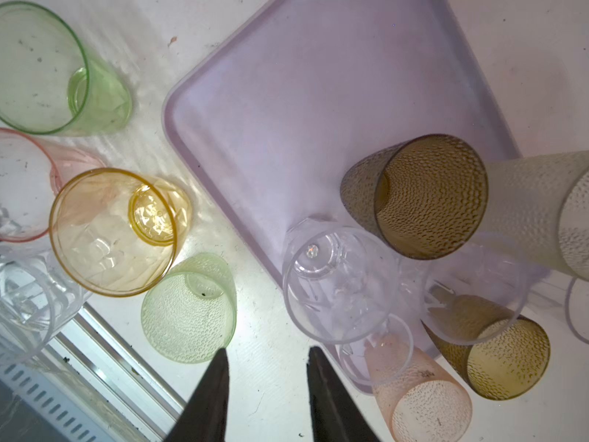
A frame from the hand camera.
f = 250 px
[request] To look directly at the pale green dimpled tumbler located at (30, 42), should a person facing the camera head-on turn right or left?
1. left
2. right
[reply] 2
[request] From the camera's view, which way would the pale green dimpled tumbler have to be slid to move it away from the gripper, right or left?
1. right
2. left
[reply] 2
